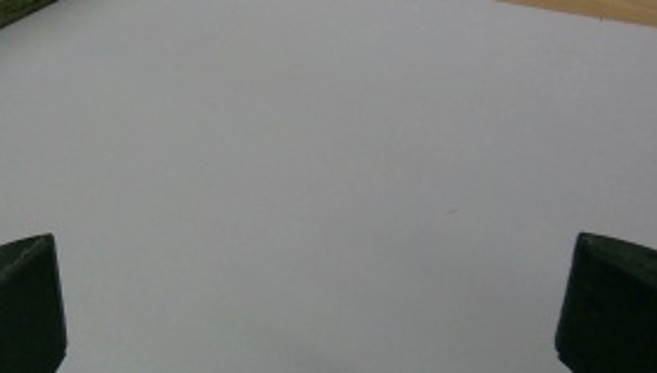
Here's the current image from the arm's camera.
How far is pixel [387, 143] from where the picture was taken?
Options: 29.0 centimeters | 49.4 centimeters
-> 29.0 centimeters
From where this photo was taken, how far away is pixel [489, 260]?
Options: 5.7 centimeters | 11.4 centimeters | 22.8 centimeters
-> 22.8 centimeters
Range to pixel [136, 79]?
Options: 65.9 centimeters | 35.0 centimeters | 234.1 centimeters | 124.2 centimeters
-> 35.0 centimeters
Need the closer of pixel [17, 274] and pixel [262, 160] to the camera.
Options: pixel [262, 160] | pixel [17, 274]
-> pixel [17, 274]
